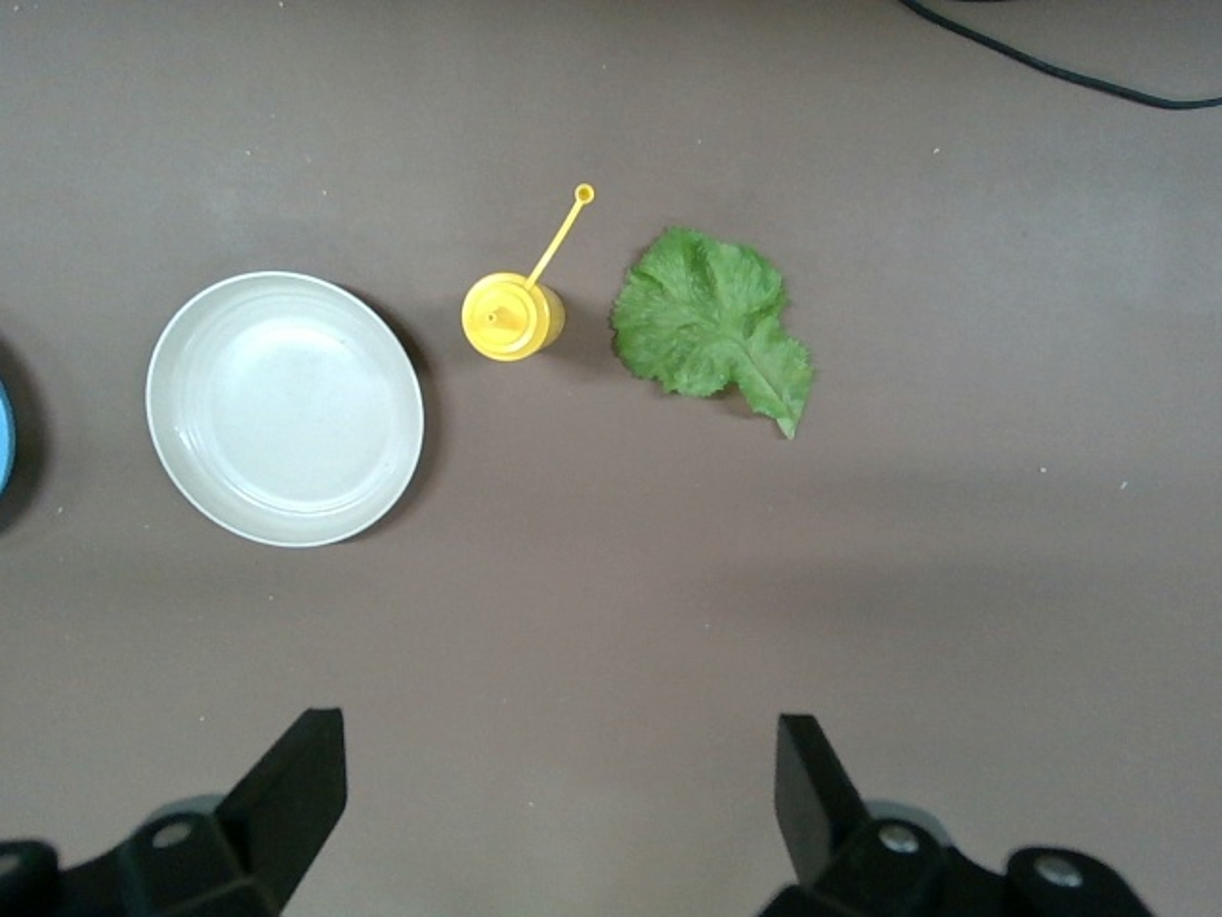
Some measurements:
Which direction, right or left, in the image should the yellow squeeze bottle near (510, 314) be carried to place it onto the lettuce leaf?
right

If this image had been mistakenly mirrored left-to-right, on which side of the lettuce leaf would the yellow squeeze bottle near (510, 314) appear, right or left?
right

